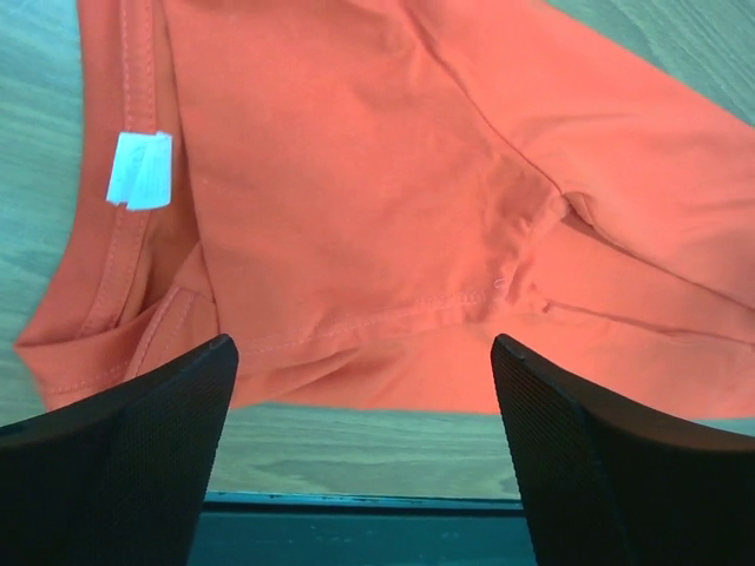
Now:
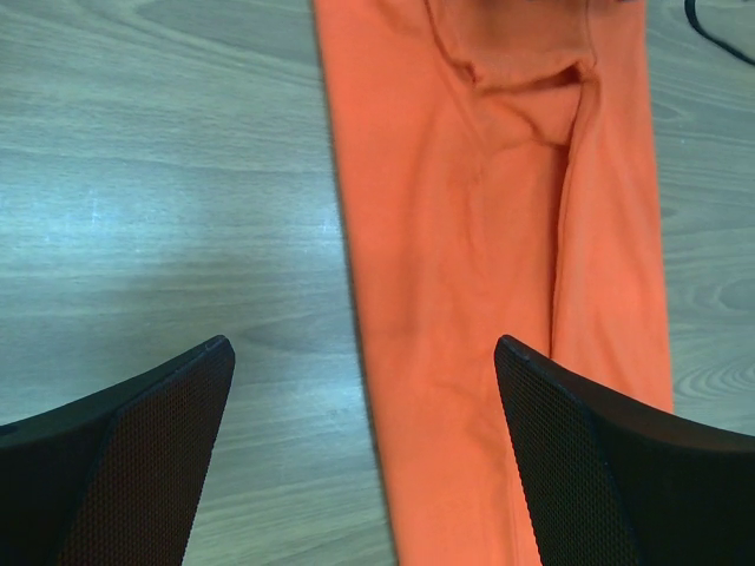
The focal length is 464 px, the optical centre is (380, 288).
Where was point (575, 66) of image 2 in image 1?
out of view
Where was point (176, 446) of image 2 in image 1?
on the gripper
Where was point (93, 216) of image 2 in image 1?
out of view
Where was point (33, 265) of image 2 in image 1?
out of view
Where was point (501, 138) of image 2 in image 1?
out of view
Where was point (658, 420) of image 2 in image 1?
on the gripper
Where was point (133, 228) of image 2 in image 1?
out of view
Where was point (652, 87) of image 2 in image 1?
out of view
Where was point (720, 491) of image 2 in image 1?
on the gripper
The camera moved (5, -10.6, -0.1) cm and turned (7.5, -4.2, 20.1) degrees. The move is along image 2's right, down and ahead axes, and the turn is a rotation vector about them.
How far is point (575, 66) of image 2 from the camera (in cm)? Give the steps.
In image 1: out of view, so can't triangulate
Estimated depth ~ 29.7 cm
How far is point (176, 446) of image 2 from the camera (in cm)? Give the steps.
In image 1: it moves with the camera, so can't triangulate
Estimated depth ~ 10.9 cm
